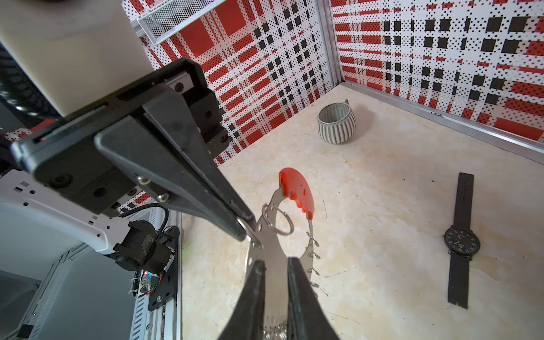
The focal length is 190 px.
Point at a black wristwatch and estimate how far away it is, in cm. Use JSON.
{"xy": [461, 244], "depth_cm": 29.2}
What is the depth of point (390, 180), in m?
0.410
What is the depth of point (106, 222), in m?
0.387
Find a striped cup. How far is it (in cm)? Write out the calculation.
Pixel: (337, 123)
Opposite edges: (330, 104), (341, 143)
Size in pixels = sqrt((341 - 330)**2 + (143 - 104)**2) = 41 px
Actual size ~ 11.2 cm
Distance = focal length * actual size / size in pixels = 190 * 11.2 / 41 = 51.9 cm
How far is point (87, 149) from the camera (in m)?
0.091
